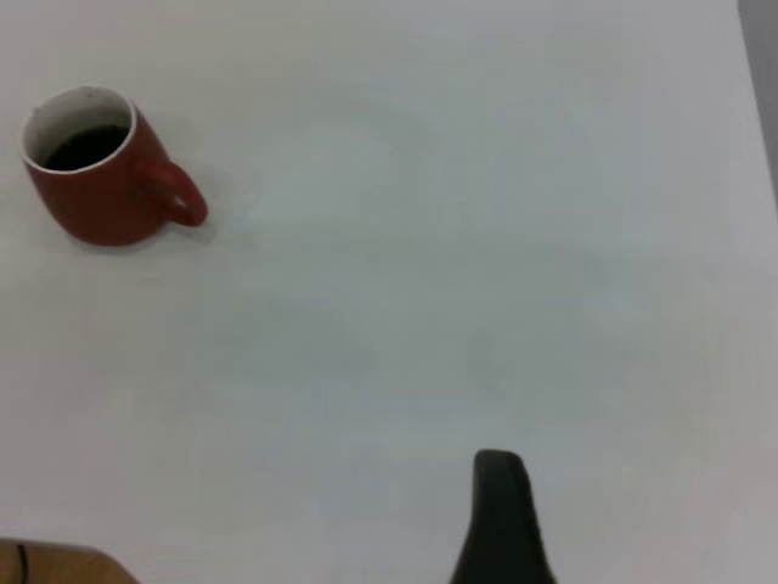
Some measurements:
(1) Planning a pinch grasp on the cup: how wide is it? Give it in centimetres. A rough figure will do.
Solution: 10 centimetres.
(2) Checking: how far is the cup from my camera right now? Give it in centimetres. A rough figure will do.
Solution: 50 centimetres.
